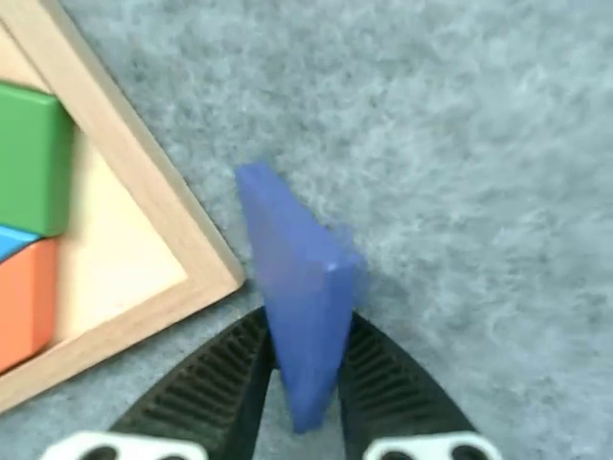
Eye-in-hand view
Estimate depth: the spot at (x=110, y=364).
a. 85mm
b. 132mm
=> b. 132mm
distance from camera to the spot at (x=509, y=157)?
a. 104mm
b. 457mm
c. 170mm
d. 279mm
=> a. 104mm
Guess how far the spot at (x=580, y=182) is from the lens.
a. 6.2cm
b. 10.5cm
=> b. 10.5cm
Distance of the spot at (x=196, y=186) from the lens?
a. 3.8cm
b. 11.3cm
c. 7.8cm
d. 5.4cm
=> b. 11.3cm
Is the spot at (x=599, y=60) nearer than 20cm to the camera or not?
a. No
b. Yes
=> b. Yes
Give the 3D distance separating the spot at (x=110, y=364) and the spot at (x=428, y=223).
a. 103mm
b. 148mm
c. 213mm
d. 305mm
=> a. 103mm
